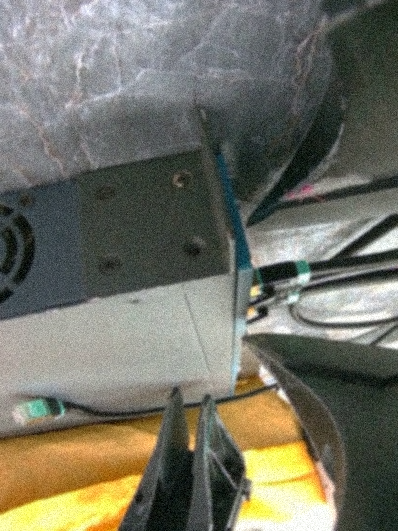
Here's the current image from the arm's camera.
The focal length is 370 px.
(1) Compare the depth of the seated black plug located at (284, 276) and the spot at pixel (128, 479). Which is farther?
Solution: The spot at pixel (128, 479).
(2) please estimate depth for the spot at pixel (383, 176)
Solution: 7.5 centimeters.
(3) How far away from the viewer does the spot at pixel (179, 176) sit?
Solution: 11.6 centimeters.
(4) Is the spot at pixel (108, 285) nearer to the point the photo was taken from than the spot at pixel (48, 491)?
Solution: Yes.
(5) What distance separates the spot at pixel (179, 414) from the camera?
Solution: 29.6 centimeters.
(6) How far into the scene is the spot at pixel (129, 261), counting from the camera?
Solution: 10.5 centimeters.
